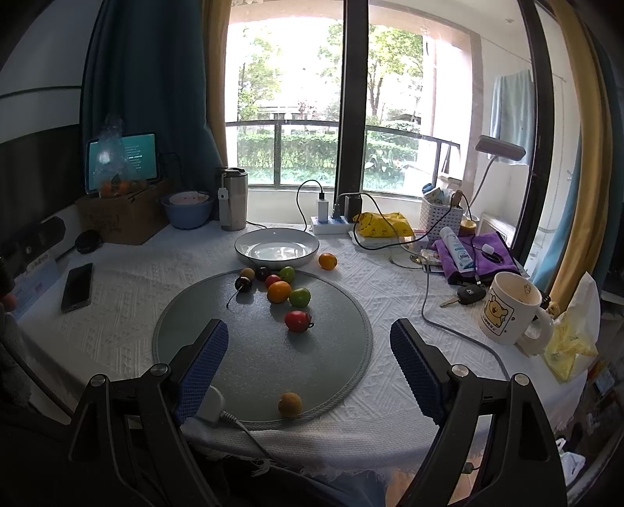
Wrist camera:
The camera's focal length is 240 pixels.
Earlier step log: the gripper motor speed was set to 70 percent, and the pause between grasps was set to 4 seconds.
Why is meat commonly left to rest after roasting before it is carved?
Resting allows the meat to retain more of its juices when it is carved.

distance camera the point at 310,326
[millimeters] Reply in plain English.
The camera is separated from the point at 310,326 by 315 millimeters.

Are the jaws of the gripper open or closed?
They are open.

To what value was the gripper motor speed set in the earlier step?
The gripper motor speed was set to 70 percent.

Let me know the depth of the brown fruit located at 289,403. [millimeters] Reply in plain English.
Relative to the camera, the brown fruit located at 289,403 sits at a depth of 197 millimeters.

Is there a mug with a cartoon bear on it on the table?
Yes, there is.

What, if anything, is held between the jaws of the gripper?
Nothing; the jaws are empty.

